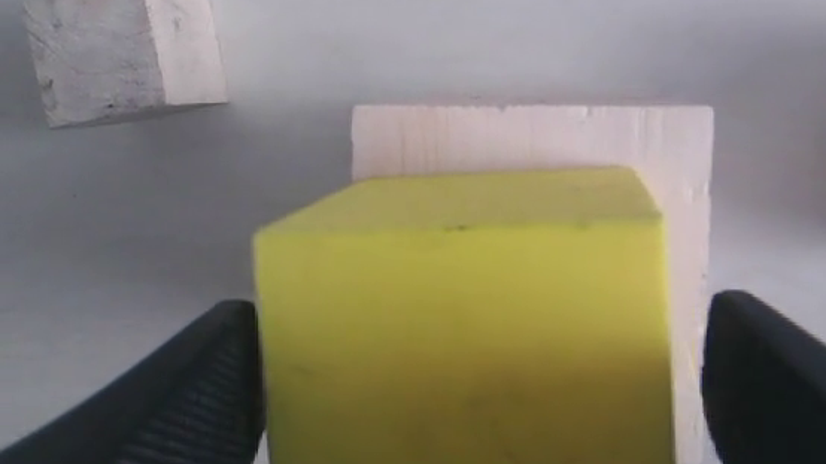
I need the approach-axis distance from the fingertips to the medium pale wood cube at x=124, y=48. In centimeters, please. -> roughly 11.2 centimeters
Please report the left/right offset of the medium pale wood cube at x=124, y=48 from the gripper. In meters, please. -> left by 0.102 meters
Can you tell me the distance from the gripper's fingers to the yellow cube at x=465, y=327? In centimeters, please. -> roughly 2.1 centimeters
